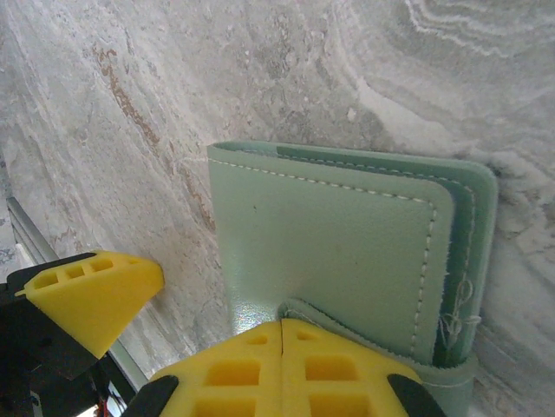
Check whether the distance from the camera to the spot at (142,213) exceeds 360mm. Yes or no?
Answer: no
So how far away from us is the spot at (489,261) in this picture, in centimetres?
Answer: 7.1cm
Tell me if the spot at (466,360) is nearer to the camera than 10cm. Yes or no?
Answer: yes
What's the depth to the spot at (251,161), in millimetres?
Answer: 91mm
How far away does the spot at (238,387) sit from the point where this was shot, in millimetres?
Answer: 60mm
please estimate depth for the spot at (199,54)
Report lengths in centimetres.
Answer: 11.8cm
